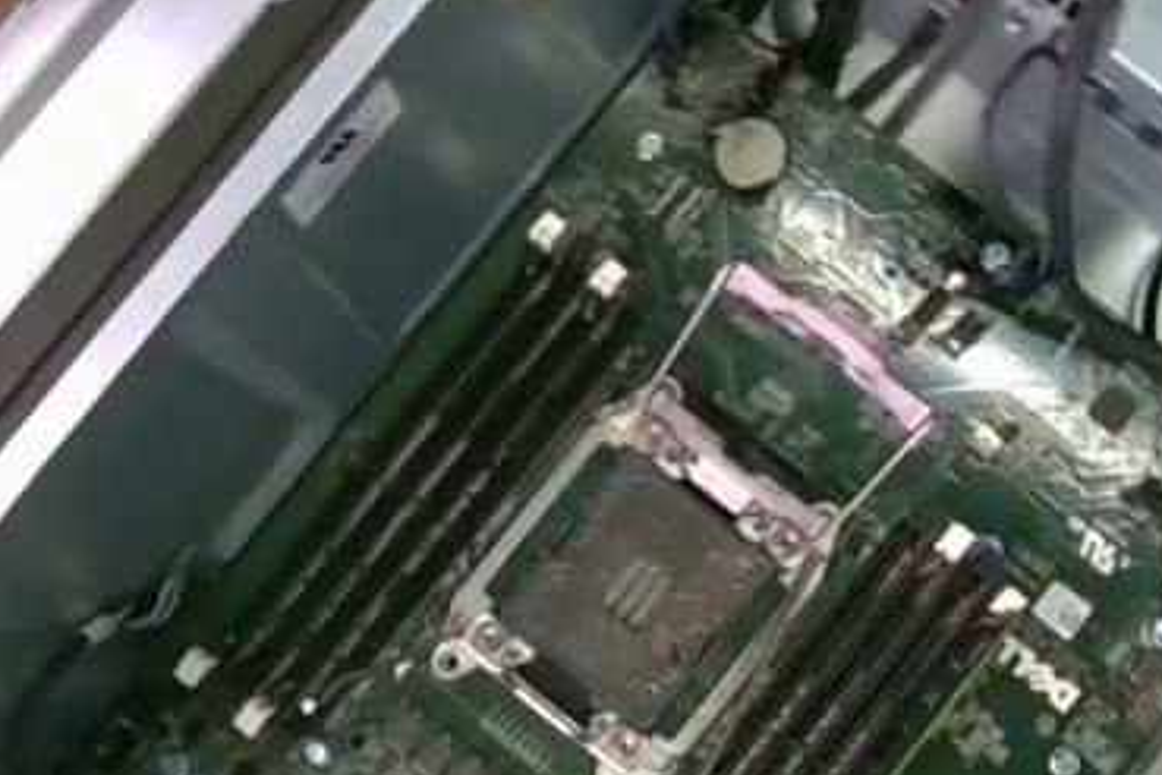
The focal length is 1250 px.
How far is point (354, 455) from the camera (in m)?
0.342
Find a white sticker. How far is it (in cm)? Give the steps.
Location: (354, 155)
Opposite edges: (291, 213), (392, 88)
Size in pixels = √((392 − 291)² + (213 − 88)²) = 161 px
True size ≈ 3.0 cm
Distance = focal length × true size ÷ size in pixels = 1250 × 3.0 ÷ 161 = 23.3 cm
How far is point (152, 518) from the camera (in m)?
0.285
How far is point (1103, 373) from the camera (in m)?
0.347
